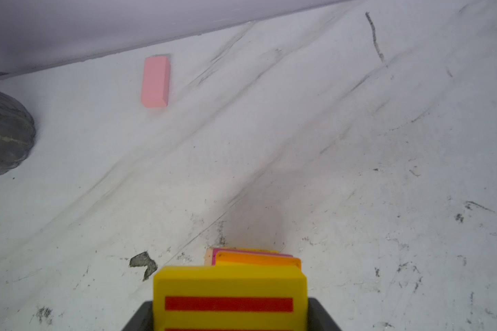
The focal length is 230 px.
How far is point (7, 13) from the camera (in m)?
0.289
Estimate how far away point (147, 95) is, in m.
0.286
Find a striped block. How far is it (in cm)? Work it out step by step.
Position in the image: (232, 310)
Endpoints: (153, 311), (306, 311)
Size in pixels = 306 - 153 = 153 px
Real size ≈ 5.6 cm
Distance = focal length * real size / size in pixels = 230 * 5.6 / 153 = 8.4 cm
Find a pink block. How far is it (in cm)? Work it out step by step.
Position in the image: (157, 64)
Endpoints: (153, 107), (157, 56)
Size in pixels = sqrt((157 - 153)^2 + (107 - 56)^2) = 51 px
Real size ≈ 6.4 cm
Distance = focal length * real size / size in pixels = 230 * 6.4 / 51 = 28.9 cm
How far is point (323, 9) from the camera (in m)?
0.303
